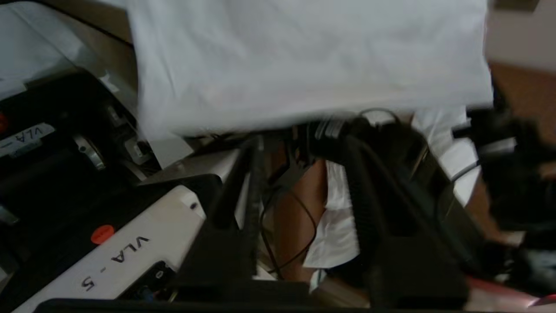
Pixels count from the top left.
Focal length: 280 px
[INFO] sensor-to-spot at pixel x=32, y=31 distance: 14 inches
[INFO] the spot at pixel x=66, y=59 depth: 16 inches
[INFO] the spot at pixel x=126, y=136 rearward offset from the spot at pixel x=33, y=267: 12 inches
